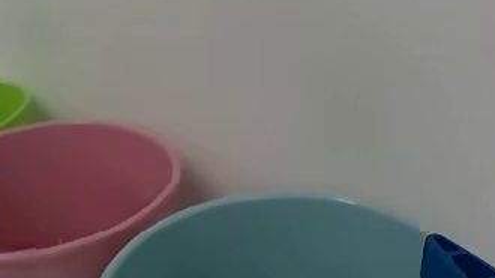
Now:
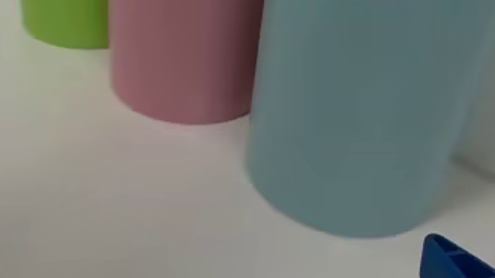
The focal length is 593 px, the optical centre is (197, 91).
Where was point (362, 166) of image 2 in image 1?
out of view
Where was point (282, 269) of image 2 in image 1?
out of view
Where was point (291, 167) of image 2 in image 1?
out of view
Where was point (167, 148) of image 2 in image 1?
out of view
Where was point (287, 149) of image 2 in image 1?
out of view
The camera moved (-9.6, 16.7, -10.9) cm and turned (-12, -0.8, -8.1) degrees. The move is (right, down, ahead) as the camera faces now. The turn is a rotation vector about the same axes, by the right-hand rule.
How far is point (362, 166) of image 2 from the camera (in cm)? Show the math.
In image 1: out of view, so can't triangulate
Estimated depth ≈ 38.4 cm
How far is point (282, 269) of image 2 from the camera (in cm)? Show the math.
In image 1: out of view, so can't triangulate
Estimated depth ≈ 37.1 cm
